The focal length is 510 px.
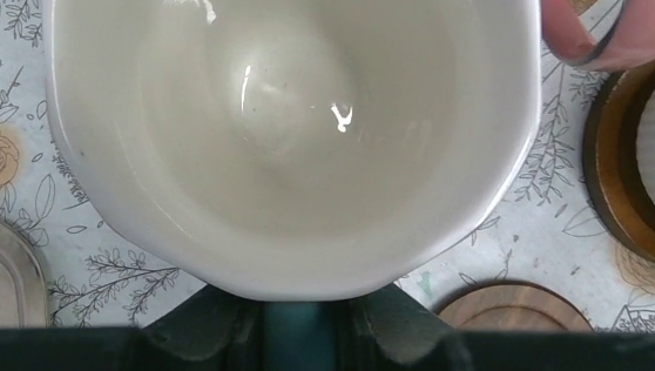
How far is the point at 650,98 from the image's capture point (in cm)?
21.9

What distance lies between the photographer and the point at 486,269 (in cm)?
23.3

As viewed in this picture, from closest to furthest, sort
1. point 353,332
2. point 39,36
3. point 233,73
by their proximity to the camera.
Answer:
point 353,332 < point 233,73 < point 39,36

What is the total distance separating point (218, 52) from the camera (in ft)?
0.350

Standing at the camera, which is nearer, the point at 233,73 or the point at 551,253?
the point at 233,73

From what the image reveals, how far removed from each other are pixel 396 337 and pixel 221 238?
3.7 cm

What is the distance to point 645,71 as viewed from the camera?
8.80 inches

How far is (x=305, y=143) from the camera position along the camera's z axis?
112mm

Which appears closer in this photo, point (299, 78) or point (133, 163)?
point (133, 163)

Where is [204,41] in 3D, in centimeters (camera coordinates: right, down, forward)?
(-2.6, -3.0, 10.4)

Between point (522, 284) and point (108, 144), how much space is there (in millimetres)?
196

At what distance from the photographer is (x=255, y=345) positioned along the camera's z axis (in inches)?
2.61

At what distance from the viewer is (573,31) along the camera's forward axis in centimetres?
16.1

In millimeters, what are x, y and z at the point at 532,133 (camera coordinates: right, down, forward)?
(35, -9, 88)

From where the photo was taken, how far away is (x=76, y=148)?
8.5cm

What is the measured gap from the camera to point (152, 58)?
9.5cm

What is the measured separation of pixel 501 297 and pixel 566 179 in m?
0.062

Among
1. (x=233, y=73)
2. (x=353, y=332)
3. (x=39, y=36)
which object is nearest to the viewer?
(x=353, y=332)

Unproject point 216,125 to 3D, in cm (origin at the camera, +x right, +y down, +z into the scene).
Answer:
(-2.4, -1.3, 10.7)

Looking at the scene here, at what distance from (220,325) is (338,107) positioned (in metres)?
0.056

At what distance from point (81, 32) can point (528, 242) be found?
0.207 meters

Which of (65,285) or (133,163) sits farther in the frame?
(65,285)

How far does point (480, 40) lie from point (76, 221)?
20.2 cm
